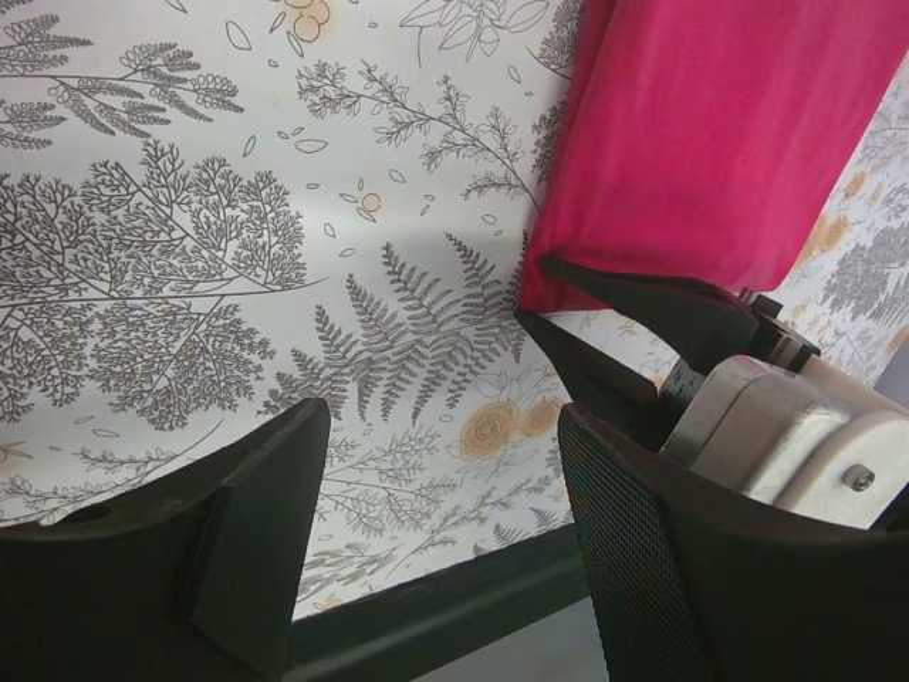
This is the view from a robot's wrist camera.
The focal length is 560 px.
What is the projected distance from the fingertips to the magenta cloth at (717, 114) along the approach direction? No need to be exact. Spell it out.
Answer: sixteen centimetres
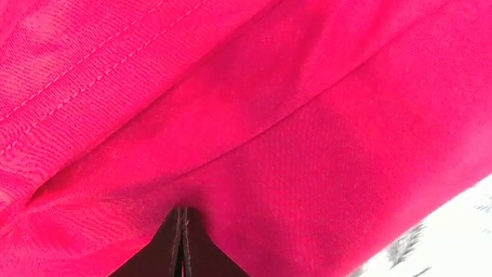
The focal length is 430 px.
What is the projected distance from the fingertips to the magenta cloth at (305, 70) along the approach direction? No need to be exact. Spell it out.
Answer: two centimetres
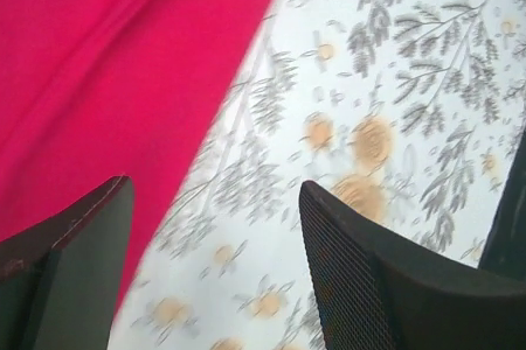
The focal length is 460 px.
What is the projected distance from the fingertips to the magenta cloth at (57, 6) along the approach direction? No need to be exact. Spell it out.
Answer: eleven centimetres
